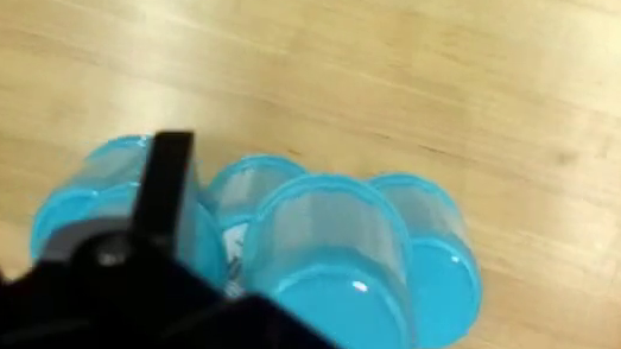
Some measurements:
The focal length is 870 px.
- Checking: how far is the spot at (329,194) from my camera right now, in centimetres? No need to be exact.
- around 36 cm
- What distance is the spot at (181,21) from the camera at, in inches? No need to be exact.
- around 20 in
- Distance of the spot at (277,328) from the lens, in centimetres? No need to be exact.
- around 9 cm
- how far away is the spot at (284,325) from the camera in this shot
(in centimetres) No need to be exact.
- around 10 cm
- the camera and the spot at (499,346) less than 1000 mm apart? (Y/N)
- Y
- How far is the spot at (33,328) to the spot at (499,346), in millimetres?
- around 437 mm
